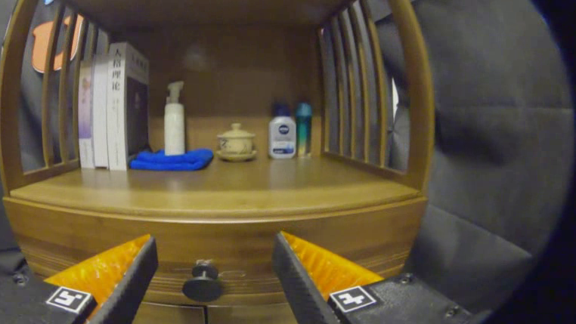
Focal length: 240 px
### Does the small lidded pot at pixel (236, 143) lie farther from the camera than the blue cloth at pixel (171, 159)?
Yes.

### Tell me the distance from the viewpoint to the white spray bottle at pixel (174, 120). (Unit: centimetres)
Roughly 46.2 centimetres from the viewpoint.

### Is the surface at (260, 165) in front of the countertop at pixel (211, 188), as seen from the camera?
No.

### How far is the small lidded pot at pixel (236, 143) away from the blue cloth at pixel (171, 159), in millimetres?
Around 135 millimetres, point to point.

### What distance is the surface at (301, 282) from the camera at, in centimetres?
Approximately 10.3 centimetres.

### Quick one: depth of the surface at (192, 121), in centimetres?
Maybe 51.2 centimetres.

